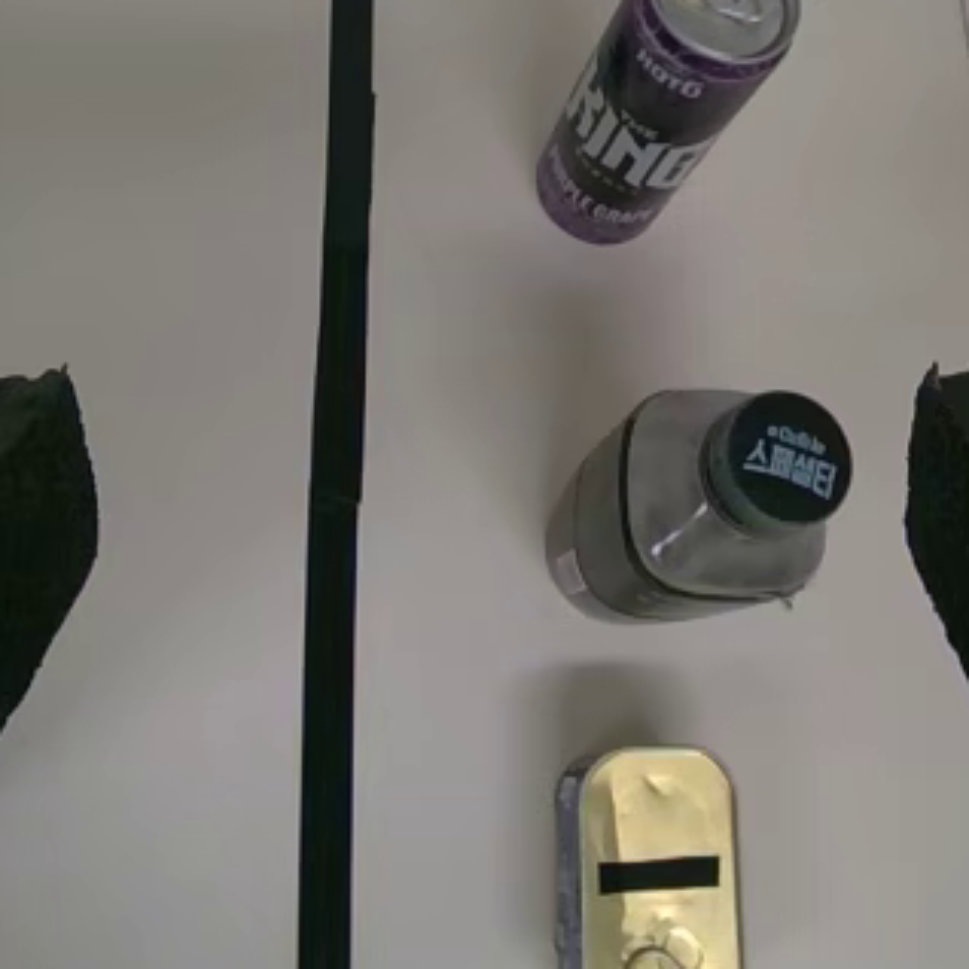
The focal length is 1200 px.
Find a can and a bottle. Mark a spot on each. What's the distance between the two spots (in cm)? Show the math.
Can: at (702, 22), depth ≈ 39.2 cm
Bottle: at (702, 501), depth ≈ 34.4 cm
Difference in the image plane ≈ 15.0 cm
Depth difference = 39.2 − 34.4 = 4.8 cm
Straight-line distance = √(difference in the image plane² + depth difference²) = √(15.0² + 4.8²) = 15.7 cm
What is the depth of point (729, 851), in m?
0.41
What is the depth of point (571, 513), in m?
0.43
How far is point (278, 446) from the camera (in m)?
0.46
